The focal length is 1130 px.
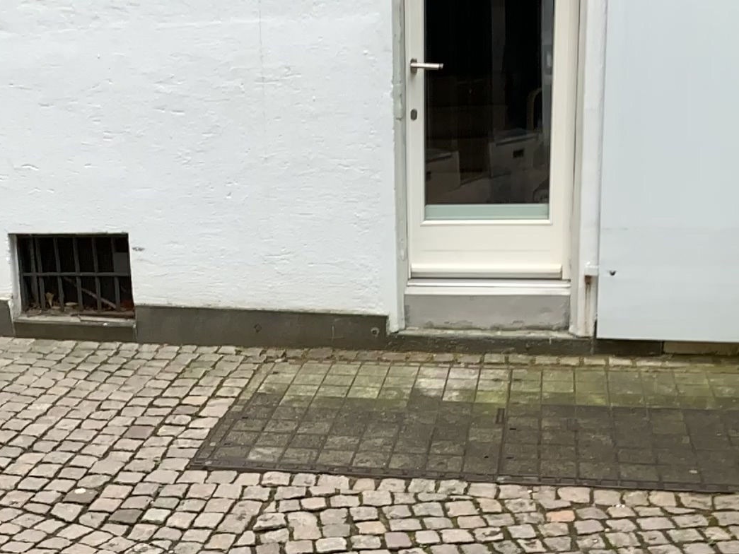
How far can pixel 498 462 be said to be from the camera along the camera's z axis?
3.91 meters

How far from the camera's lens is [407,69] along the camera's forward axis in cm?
496

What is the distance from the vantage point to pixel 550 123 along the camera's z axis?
16.4 feet

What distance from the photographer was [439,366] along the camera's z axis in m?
4.82

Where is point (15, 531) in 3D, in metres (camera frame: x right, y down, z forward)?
(-1.11, 0.80, 3.45)

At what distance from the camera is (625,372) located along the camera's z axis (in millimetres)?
4702

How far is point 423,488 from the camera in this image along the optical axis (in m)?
3.74

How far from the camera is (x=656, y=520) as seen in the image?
3.45 metres

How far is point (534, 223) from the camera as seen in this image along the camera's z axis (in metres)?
5.05

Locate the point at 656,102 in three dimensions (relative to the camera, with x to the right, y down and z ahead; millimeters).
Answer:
(1142, -694, 4652)

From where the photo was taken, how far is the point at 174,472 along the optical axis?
3.90m
